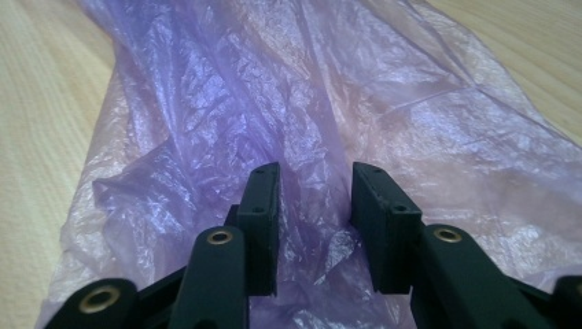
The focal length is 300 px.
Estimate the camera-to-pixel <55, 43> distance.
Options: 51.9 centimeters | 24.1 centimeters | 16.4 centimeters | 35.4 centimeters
16.4 centimeters

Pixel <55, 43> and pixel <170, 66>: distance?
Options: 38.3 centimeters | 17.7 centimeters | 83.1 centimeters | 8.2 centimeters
8.2 centimeters

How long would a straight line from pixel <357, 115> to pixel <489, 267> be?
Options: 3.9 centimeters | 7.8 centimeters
7.8 centimeters

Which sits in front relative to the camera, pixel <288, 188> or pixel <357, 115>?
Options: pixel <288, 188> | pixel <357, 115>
pixel <288, 188>

